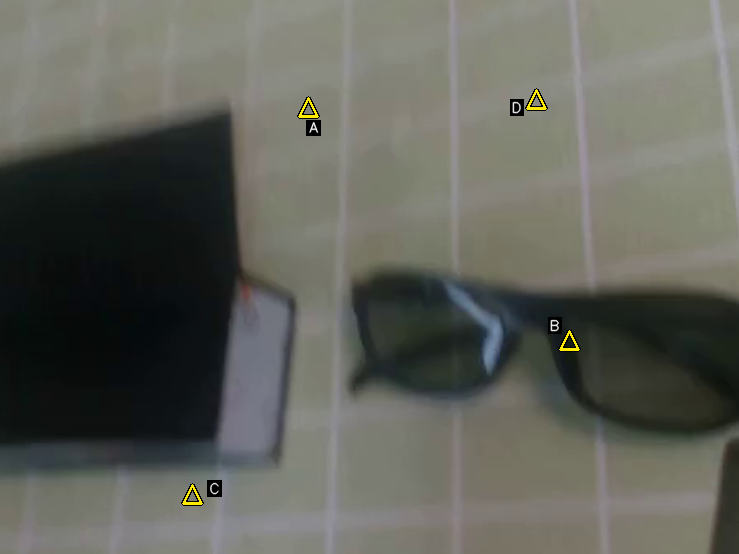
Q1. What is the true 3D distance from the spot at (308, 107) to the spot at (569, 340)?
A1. 187 millimeters

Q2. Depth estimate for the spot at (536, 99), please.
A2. 417 millimeters

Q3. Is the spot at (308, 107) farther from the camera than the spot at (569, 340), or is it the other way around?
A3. the spot at (308, 107)

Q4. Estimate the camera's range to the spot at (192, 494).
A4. 438 millimeters

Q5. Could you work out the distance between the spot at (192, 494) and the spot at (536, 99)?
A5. 226 millimeters

